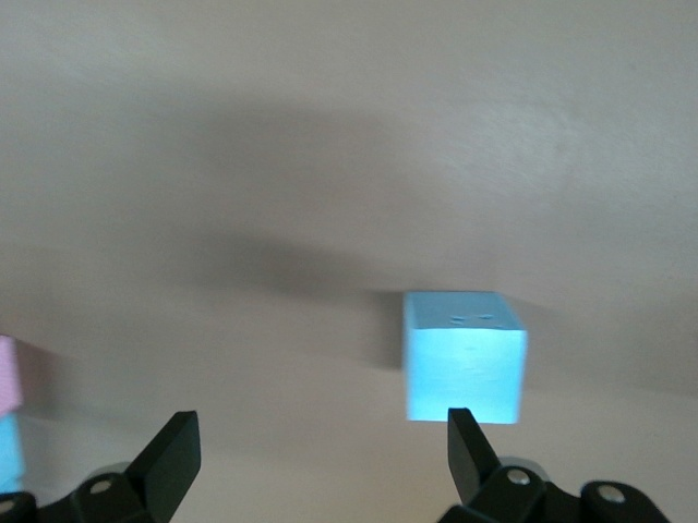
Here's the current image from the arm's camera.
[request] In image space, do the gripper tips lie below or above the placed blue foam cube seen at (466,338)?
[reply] Below
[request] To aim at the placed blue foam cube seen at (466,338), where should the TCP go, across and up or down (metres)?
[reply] Right: 0.074 meters / up: 0.011 meters
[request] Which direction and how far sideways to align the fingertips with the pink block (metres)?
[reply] Left: 0.252 meters
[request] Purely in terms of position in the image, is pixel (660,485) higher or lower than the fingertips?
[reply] Lower
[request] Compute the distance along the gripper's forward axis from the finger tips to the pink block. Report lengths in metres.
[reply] About 0.158 meters
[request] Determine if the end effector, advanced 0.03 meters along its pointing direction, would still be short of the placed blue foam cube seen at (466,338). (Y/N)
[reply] Y
